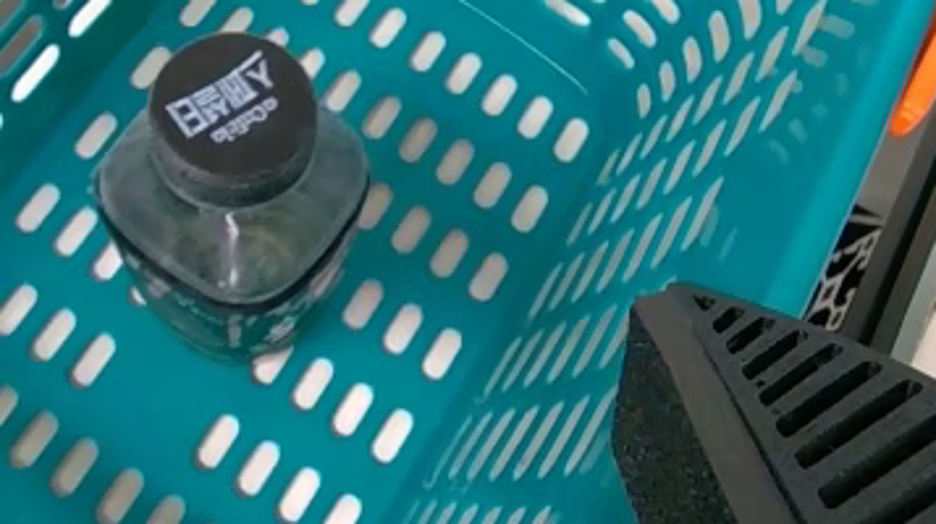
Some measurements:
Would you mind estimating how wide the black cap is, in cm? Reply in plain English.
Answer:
About 3.8 cm.
